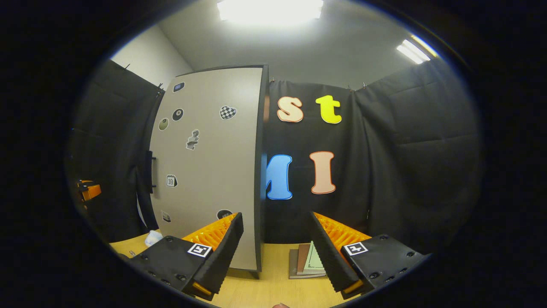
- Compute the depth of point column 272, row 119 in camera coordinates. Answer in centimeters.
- about 92.0cm
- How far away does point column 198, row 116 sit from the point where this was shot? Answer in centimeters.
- about 34.0cm
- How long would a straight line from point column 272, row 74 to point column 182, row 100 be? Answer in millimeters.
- about 1058mm
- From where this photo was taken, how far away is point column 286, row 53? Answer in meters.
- about 1.254m
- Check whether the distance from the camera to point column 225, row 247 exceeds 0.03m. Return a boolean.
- true
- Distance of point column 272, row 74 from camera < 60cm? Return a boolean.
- false
